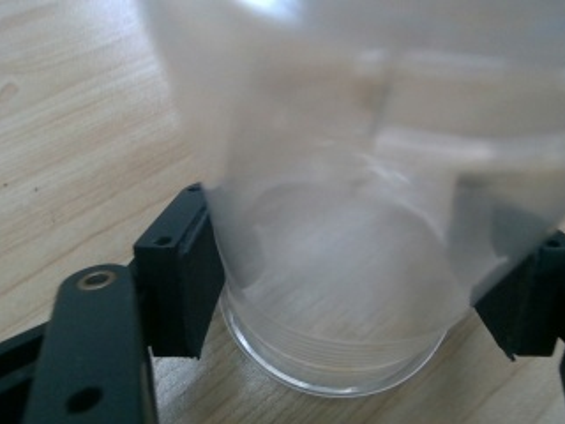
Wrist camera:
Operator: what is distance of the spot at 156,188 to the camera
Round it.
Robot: Roughly 13 cm from the viewpoint.
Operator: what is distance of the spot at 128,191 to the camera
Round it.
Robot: The depth is 13 cm.
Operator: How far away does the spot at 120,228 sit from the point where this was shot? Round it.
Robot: Somewhere near 12 cm.
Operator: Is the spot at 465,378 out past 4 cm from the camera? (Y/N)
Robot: Y.
